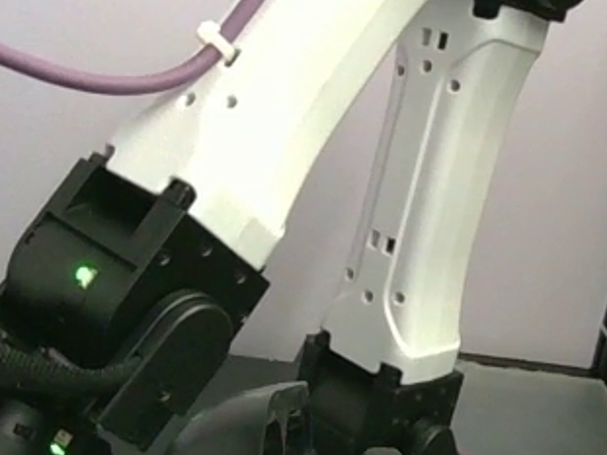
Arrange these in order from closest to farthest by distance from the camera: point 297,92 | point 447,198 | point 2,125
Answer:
point 297,92 < point 447,198 < point 2,125

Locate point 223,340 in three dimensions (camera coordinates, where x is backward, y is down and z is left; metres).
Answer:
(-0.295, 0.038, 0.026)

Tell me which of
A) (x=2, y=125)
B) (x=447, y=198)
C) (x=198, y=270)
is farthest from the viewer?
(x=2, y=125)

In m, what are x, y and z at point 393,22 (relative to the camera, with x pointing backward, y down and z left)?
(-0.336, -0.082, -0.036)

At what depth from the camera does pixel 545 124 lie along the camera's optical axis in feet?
2.38

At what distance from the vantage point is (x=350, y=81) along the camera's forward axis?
33.0cm

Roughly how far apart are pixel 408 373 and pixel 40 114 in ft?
1.42

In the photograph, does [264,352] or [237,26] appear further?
[264,352]

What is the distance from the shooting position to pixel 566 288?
77.4 cm

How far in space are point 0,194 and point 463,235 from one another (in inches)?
18.22

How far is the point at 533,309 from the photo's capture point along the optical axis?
781 millimetres

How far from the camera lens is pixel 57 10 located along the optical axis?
69.4 cm

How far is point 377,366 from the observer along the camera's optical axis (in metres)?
0.43

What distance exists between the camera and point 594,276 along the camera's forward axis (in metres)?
0.77

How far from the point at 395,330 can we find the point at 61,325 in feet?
0.60

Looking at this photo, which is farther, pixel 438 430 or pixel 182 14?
pixel 182 14

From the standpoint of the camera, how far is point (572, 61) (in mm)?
706

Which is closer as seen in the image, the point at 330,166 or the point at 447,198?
the point at 447,198

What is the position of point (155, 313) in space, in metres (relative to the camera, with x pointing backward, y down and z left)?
(-0.283, 0.028, 0.047)

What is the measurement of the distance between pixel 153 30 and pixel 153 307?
1.498 feet

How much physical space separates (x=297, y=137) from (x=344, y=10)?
0.170 feet

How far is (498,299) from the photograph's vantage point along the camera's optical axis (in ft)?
2.56

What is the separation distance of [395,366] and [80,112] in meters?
0.41
